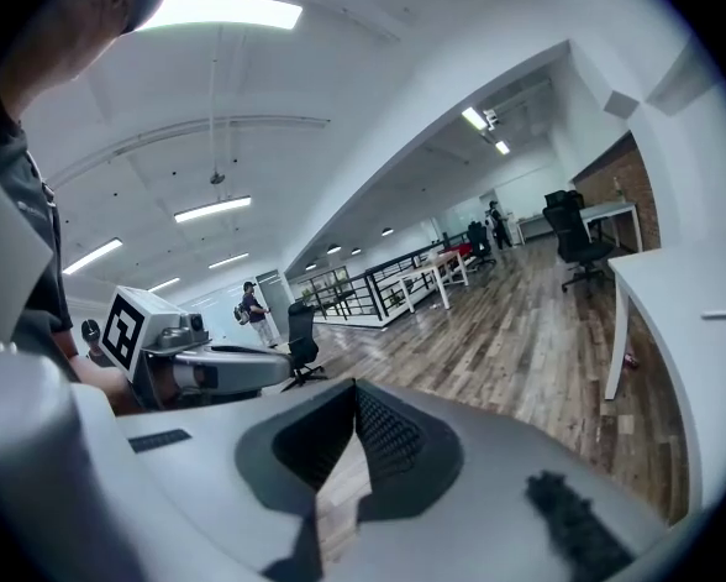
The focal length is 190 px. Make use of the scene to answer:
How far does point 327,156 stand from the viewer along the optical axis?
102.30 inches

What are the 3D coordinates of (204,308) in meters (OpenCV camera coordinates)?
(-4.384, 0.490, 4.226)

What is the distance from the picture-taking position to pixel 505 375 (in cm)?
112.3

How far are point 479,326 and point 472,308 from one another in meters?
0.61

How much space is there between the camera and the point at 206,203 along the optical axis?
280.7 cm

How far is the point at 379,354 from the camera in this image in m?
2.33

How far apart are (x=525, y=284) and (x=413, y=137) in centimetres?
251.4

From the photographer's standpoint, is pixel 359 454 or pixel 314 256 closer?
pixel 359 454

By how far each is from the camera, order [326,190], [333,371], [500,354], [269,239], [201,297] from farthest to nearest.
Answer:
[269,239]
[201,297]
[326,190]
[333,371]
[500,354]

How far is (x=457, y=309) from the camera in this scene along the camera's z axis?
8.680 feet

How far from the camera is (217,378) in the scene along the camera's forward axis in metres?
0.13

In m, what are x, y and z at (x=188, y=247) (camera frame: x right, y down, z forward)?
(-4.558, -1.127, 3.734)

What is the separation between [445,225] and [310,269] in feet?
14.94

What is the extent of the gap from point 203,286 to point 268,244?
2.29 metres

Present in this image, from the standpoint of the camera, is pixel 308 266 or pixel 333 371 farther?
pixel 308 266

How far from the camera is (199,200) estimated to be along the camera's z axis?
2643mm

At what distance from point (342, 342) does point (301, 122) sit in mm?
3572

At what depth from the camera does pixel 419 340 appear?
2.26m

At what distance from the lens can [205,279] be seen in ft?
14.19

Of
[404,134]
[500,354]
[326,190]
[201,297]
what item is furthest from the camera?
[201,297]

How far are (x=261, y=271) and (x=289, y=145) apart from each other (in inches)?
143.30

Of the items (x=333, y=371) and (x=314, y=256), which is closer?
(x=333, y=371)

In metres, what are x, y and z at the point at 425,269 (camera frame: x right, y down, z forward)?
(0.970, -0.325, 2.822)
